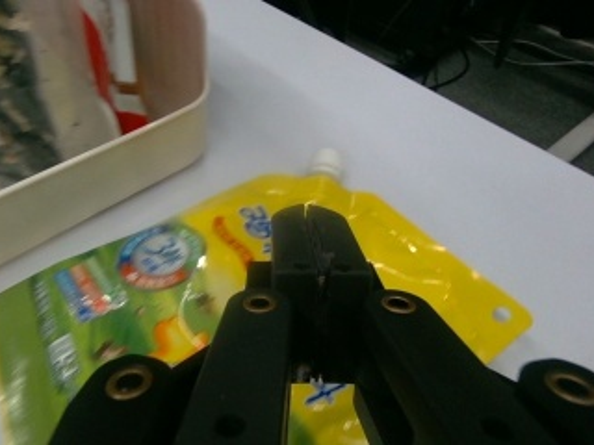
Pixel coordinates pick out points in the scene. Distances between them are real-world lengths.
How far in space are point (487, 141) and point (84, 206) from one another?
265 millimetres

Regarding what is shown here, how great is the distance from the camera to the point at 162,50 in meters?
0.246

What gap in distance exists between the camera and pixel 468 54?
164.1cm

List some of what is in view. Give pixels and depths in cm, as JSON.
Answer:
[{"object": "yellow pouch", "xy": [221, 267], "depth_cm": 18.4}]

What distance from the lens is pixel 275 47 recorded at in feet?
1.163

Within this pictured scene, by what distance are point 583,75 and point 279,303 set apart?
195.9 cm

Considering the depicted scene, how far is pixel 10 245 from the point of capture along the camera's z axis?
18.5 cm

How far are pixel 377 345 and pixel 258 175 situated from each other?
0.641ft

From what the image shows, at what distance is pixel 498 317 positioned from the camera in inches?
6.94

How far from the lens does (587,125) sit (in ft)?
4.467

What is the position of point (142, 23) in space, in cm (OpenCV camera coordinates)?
(-9.8, -12.7, 24.8)

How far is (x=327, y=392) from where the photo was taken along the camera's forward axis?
6.33 inches

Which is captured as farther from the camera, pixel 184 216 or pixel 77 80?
pixel 184 216

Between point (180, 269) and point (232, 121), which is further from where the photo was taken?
point (232, 121)

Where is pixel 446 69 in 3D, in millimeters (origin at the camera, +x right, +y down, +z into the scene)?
(558, -577, 1561)

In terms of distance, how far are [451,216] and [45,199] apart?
0.723 ft

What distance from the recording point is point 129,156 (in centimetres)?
20.1

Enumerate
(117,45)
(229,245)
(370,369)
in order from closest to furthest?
(370,369)
(117,45)
(229,245)
